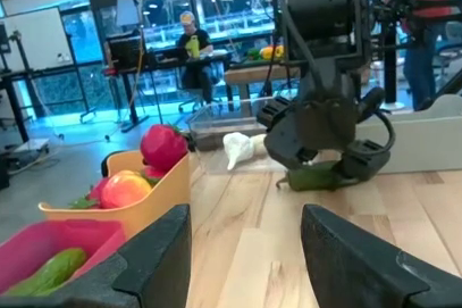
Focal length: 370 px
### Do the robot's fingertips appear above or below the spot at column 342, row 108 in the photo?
Below

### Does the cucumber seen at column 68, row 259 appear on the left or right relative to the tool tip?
Left

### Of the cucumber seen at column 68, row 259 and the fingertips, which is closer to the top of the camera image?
The fingertips

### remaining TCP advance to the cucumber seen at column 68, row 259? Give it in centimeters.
Approximately 23.1 centimeters

